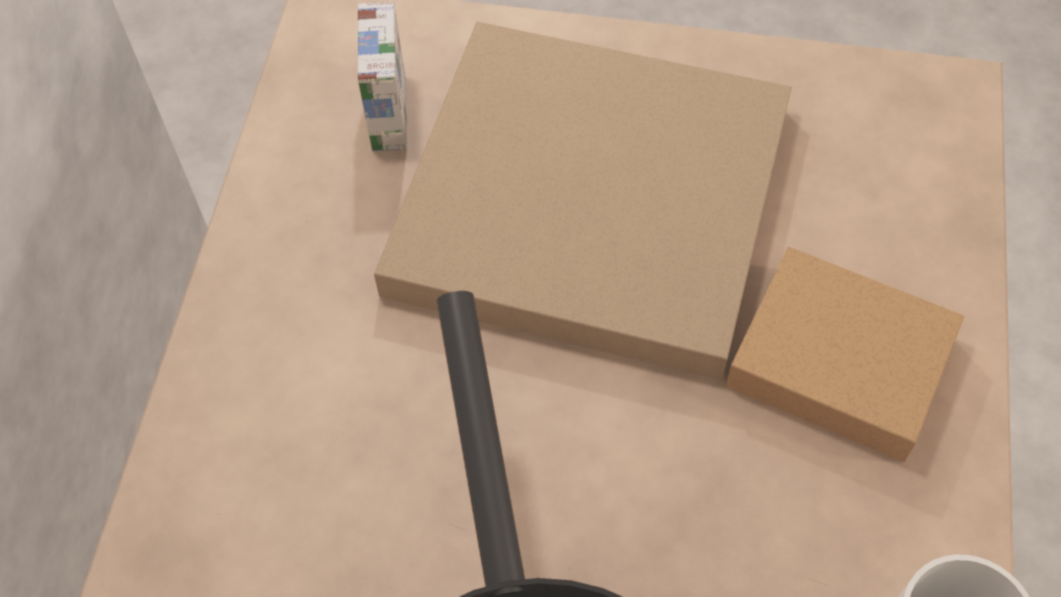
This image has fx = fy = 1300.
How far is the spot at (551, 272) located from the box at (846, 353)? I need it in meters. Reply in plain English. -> Around 0.202m.
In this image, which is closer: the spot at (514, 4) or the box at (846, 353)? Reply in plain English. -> It's the box at (846, 353).
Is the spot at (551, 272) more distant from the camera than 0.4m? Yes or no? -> yes
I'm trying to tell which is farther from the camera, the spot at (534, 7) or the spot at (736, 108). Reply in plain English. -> The spot at (534, 7) is deeper.
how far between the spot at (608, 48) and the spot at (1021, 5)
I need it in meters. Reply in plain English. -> They're about 1.244m apart.
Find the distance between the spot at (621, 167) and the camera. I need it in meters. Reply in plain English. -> About 0.925m.
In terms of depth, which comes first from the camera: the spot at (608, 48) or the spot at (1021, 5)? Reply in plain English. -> The spot at (608, 48) sits closer.
